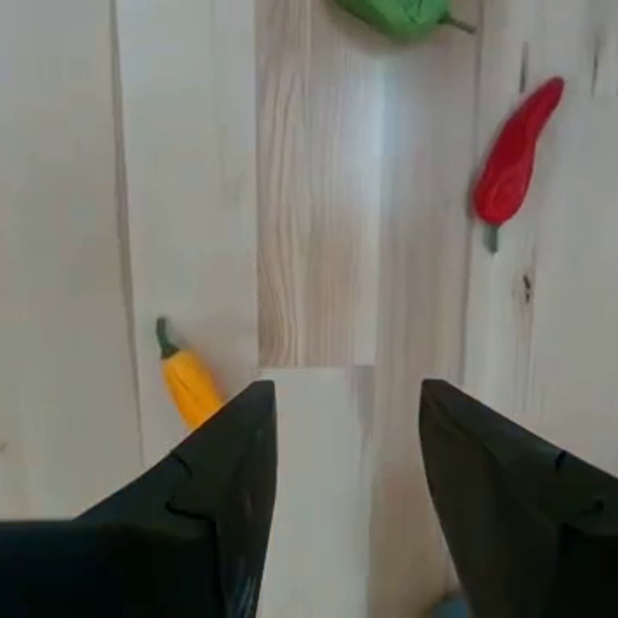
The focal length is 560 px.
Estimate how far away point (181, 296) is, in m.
0.20
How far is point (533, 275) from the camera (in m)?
0.21
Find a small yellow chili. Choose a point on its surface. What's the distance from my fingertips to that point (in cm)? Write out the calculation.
Where the fingertips would meet: pixel (349, 408), depth ~ 10.9 cm
Small yellow chili: pixel (189, 381), depth ~ 19.5 cm
Ahead = object depth - fingertip depth = 19.5 - 10.9 = 8.6 cm
Right of the fingertips ~ -4.7 cm
Down from the fingertips ~ 0.5 cm
Distance = sqrt(ahead**2 + right**2 + down**2) = sqrt(8.6**2 + (-4.7)**2 + 0.5**2) = 9.8 cm
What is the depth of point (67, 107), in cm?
18.0
